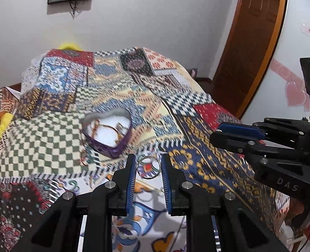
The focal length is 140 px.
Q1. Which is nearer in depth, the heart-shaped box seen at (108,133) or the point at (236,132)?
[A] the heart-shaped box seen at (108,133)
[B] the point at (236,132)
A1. B

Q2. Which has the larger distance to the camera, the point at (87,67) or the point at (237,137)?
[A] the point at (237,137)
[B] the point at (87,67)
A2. B

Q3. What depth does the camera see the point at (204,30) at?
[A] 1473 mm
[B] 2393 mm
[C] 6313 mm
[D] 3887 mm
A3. A

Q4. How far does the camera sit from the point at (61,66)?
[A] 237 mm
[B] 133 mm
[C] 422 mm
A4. C

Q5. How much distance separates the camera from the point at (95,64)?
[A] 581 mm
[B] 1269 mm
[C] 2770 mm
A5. A

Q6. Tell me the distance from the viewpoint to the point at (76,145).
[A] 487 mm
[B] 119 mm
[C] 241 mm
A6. C

